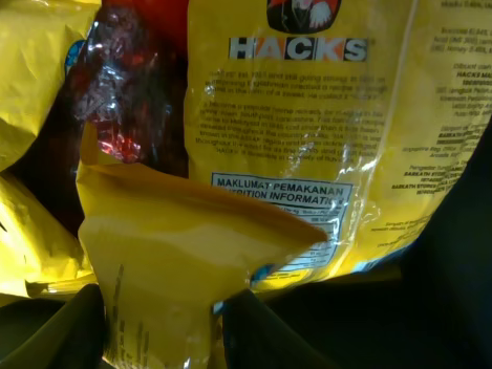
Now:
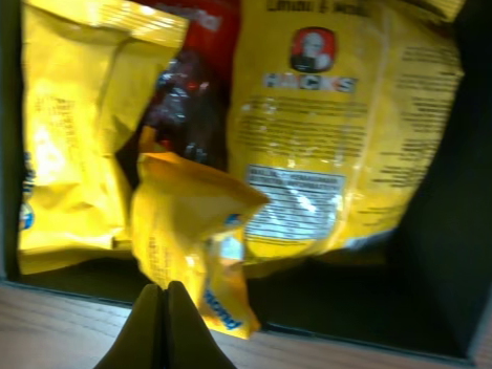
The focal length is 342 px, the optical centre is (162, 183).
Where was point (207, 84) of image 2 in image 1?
[154, 58]
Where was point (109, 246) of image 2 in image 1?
[26, 294]
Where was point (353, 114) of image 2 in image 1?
[365, 95]
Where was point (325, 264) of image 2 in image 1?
[325, 286]
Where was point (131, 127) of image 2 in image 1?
[31, 129]
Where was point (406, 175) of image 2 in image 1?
[440, 177]
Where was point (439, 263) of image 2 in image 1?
[481, 294]
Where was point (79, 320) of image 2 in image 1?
hidden
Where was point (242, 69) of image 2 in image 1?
[200, 33]
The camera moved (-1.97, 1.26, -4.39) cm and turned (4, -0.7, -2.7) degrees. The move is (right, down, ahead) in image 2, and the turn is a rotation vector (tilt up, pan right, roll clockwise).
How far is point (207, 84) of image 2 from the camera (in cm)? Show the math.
Same point in image 1: (154, 58)
Lens distortion: small
Corrected for the turn = (154, 58) rotated by (-4, 0.7, 2.7) degrees = (164, 84)
Shift in x = 164 − 207 = -43 px
Pixels from centre = 164 − 162 = 2 px
Depth = (focal length × move right − pixels from centre × move ahead) ÷ shift = (342 × (-1.97) − 2 × (-4.39)) ÷ (-43) = (-673.74 − (-8.78)) ÷ (-43) = -664.96 ÷ (-43) = 15.5 cm
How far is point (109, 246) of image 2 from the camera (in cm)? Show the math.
Same point in image 1: (26, 294)
Lens distortion: small
Corrected for the turn = (26, 294) rotated by (-4, 0.7, 2.7) degrees = (22, 314)
Shift in x = 22 − 109 = -87 px
Pixels from centre = 22 − 162 = -140 px
Depth = (focal length × move right − pixels from centre × move ahead) ÷ shift = (342 × (-1.97) − (-140) × (-4.39)) ÷ (-87) = (-673.74 − 614.6) ÷ (-87) = -1288.34 ÷ (-87) = 14.8 cm
